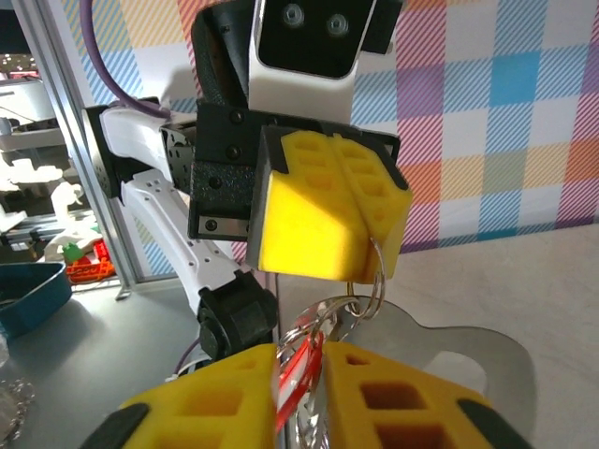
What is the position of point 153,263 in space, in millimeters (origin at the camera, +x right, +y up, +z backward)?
(-288, -77, -749)

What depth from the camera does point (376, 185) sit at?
0.124 meters

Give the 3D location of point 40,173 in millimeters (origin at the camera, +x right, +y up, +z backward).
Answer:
(-724, 149, -1037)

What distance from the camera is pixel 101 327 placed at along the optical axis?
2.056ft

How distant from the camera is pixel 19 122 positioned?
30.58 inches

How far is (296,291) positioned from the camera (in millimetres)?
656

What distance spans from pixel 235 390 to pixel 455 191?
760mm

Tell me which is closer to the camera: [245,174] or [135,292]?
[245,174]

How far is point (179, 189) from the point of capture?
0.323 meters

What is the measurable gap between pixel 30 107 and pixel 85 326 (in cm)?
49.5

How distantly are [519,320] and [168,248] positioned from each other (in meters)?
0.492

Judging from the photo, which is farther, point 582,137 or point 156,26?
point 582,137

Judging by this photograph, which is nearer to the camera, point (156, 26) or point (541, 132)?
point (156, 26)

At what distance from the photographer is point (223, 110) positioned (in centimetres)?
15.1

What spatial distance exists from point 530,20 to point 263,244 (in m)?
0.746

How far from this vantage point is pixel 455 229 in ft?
2.561

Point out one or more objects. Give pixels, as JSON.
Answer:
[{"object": "keyring", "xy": [378, 276]}]

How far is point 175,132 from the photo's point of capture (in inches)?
11.97
